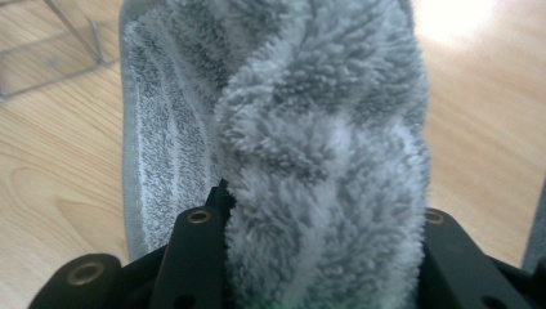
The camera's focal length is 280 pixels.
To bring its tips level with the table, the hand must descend 3.4 inches.
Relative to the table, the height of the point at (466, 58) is 0.0 inches.
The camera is 7.7 inches above the table.
